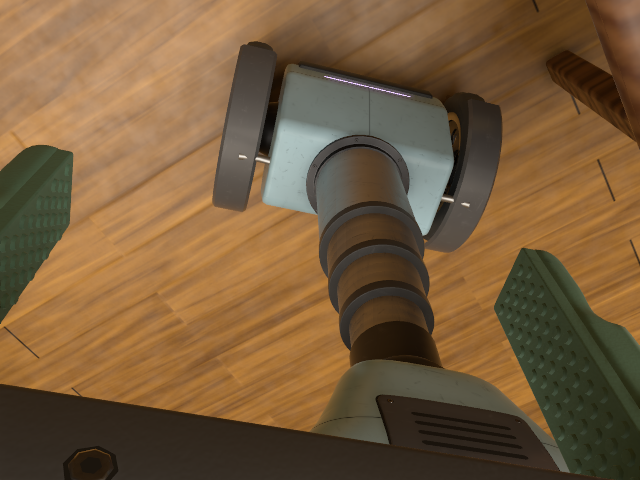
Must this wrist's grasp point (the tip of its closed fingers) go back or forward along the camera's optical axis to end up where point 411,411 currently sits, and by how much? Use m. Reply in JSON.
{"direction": "forward", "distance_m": 0.353}

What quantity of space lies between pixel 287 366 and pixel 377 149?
95.6 centimetres

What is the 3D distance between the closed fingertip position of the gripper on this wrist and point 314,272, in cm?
154.9

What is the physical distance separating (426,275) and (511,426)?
1.131ft

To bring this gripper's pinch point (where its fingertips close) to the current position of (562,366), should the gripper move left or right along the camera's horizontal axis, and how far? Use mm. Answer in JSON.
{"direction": "right", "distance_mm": 56}

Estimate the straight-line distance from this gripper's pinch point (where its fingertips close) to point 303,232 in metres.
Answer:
1.483

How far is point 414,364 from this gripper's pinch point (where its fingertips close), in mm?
478

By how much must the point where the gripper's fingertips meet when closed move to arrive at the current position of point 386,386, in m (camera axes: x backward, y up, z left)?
(-0.390, -0.132, -0.064)

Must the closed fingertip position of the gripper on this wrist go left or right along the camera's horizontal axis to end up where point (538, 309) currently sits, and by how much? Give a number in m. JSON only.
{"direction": "right", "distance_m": 0.055}

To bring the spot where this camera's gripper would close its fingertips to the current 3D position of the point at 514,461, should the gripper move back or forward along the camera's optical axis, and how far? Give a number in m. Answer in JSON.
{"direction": "forward", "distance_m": 0.320}

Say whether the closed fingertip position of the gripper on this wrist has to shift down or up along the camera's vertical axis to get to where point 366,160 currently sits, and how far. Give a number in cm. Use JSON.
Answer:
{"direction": "up", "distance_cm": 13.7}

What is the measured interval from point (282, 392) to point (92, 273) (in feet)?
2.239

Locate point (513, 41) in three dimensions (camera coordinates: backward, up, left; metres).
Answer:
(-1.405, 0.458, -0.446)

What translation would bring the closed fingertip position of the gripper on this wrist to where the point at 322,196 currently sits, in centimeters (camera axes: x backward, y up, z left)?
(-88.4, 7.3, -0.9)

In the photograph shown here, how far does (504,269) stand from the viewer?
1.714 meters

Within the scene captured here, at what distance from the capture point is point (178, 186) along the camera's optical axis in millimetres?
1557

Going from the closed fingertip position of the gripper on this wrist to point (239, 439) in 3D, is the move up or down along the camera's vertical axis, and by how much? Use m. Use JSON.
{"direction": "down", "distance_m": 0.022}

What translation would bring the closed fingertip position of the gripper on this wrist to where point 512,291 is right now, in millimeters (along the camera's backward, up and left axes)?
(-3, -14, -54)

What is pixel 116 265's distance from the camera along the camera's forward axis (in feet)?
5.470

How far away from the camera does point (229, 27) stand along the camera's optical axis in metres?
1.370
